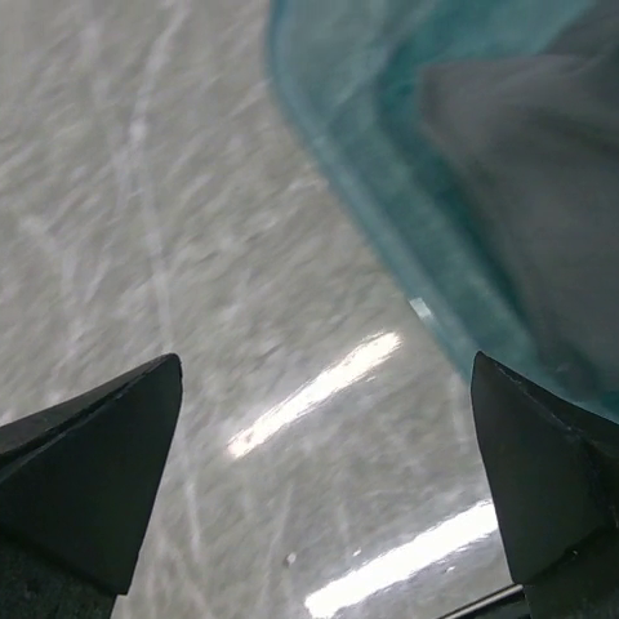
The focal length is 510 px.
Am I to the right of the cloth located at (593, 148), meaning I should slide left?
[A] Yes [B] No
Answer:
B
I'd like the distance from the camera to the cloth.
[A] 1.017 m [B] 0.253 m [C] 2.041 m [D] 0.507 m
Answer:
B
